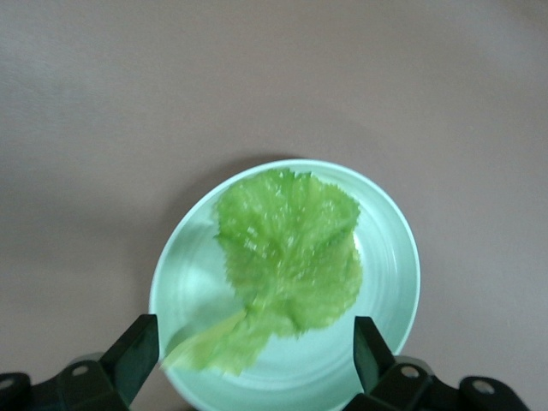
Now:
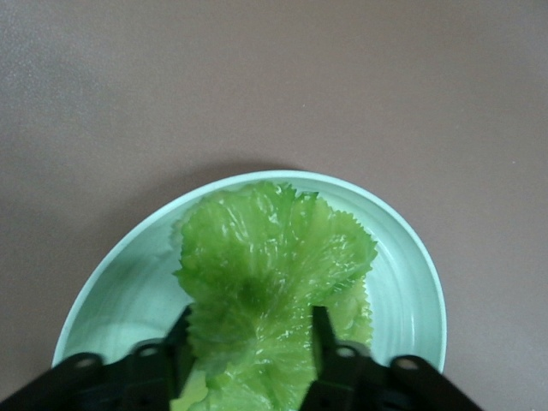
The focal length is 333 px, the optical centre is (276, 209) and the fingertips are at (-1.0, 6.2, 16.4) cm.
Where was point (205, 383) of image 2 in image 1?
[246, 310]
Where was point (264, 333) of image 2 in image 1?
[284, 275]
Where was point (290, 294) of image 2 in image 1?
[298, 247]
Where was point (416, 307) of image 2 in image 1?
[396, 250]
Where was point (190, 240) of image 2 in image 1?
[224, 214]
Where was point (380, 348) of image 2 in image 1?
[373, 282]
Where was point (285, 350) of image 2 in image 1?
[299, 286]
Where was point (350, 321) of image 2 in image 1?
[344, 262]
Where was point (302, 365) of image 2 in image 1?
[313, 297]
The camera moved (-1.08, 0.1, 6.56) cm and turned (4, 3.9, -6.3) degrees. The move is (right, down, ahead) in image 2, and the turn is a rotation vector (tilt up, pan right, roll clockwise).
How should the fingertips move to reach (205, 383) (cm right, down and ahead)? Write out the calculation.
In image 1: (246, 310)
Lens distortion: small
Without the rotation = (246, 310) rotated by (-4, -3.9, 6.3) degrees = (209, 332)
Disparity in y = 332 - 383 = -51 px
Pixels from centre = 332 - 209 = 123 px
Depth = (focal length * move down - pixels from centre * move ahead) / disparity = (333 * 0.1 - 123 * 6.56) / (-51) = (33.3 - 806.88) / (-51) = -773.58 / (-51) = 15.2 cm
Right of the camera = (x - centre x) * depth / focal length = (205 - 276) * 15.2 / 333 = -3.2 cm
Down from the camera = (y - centre y) * depth / focal length = (383 - 209) * 15.2 / 333 = 7.9 cm
From the fingertips = (right, down, depth) - fingertips = (-3.2, 7.9, 15.2) - (-1.0, 6.2, 16.4) = (-2.2, 1.7, -1.2) cm
Between the fingers? maybe
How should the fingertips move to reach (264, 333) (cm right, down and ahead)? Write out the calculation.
In image 1: (284, 275)
Lens distortion: small
Without the rotation = (284, 275) rotated by (-4, -3.9, 6.3) degrees = (253, 299)
Disparity in y = 299 - 333 = -34 px
Pixels from centre = 299 - 209 = 90 px
Depth = (focal length * move down - pixels from centre * move ahead) / disparity = (333 * 0.1 - 90 * 6.56) / (-34) = (33.3 - 590.4) / (-34) = -557.1 / (-34) = 16.4 cm
Right of the camera = (x - centre x) * depth / focal length = (264 - 276) * 16.4 / 333 = -0.6 cm
Down from the camera = (y - centre y) * depth / focal length = (333 - 209) * 16.4 / 333 = 6.1 cm
From the fingertips = (right, down, depth) - fingertips = (-0.6, 6.1, 16.4) - (-1.0, 6.2, 16.4) = (0.4, -0.1, 0.0) cm
Between the fingers? yes
